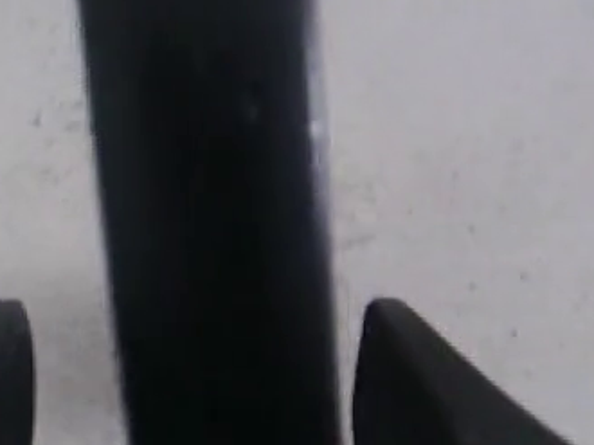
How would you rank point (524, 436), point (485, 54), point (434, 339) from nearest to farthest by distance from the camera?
point (524, 436) → point (434, 339) → point (485, 54)

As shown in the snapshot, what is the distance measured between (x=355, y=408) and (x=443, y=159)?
0.038 meters

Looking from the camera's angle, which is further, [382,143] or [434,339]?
[382,143]

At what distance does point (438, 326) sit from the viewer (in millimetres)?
139

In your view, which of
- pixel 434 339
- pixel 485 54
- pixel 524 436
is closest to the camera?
pixel 524 436

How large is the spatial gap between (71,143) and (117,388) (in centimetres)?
3.9

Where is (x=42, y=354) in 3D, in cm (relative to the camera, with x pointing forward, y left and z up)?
(14.1, 4.0, -2.1)

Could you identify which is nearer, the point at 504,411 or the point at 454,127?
the point at 504,411

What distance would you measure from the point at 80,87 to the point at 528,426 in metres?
0.079

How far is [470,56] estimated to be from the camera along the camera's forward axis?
5.15 inches

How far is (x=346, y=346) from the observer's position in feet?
0.458

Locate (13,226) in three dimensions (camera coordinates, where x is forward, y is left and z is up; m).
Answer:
(0.136, 0.044, -0.001)

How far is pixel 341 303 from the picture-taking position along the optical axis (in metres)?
0.139

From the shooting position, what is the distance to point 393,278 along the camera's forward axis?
13.8 centimetres

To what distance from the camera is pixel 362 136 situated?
133 mm

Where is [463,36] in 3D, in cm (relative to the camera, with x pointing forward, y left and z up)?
(13.0, -2.4, 2.7)

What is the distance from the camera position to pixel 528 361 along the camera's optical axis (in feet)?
0.460

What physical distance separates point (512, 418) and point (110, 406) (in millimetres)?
71

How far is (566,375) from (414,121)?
1.72 inches

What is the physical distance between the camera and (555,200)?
0.135 meters

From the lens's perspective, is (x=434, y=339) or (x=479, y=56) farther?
(x=479, y=56)

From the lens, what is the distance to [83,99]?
0.433 feet

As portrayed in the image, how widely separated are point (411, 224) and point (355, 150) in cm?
1.4
